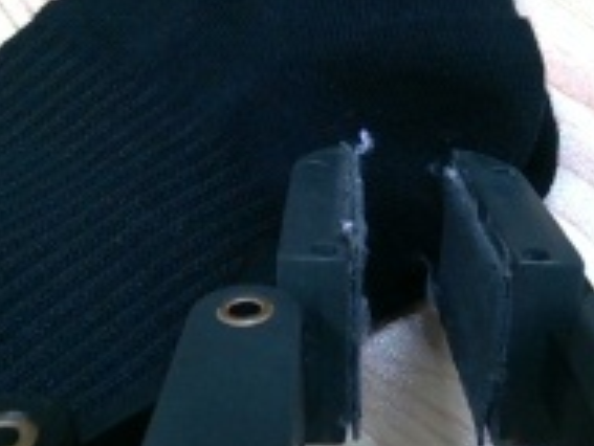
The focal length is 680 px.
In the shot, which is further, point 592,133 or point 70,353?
point 592,133

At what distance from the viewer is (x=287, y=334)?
68 millimetres

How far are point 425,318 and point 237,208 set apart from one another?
0.032 meters

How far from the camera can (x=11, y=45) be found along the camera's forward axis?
122 mm

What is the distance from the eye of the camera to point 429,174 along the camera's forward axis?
101 millimetres

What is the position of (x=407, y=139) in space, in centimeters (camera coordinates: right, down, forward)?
(1.7, -1.3, 10.4)

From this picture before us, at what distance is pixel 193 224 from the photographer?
0.101m

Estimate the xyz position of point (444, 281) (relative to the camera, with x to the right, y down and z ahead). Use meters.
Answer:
(0.021, 0.008, 0.094)

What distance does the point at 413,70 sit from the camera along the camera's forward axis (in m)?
0.107

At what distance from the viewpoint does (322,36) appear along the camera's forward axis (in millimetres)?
114

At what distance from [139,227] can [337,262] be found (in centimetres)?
3.9

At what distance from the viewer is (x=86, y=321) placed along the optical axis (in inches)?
3.74

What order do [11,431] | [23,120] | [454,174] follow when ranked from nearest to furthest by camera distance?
1. [11,431]
2. [454,174]
3. [23,120]

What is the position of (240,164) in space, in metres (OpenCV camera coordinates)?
(-0.008, -0.009, 0.105)

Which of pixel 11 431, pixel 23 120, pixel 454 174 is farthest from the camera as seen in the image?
pixel 23 120

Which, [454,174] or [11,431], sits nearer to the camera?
[11,431]

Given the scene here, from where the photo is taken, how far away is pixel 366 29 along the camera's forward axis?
0.370ft

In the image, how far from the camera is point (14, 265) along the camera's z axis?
0.099m

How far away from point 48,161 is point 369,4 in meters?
0.060

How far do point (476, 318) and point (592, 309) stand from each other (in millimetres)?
15

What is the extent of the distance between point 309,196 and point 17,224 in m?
0.046
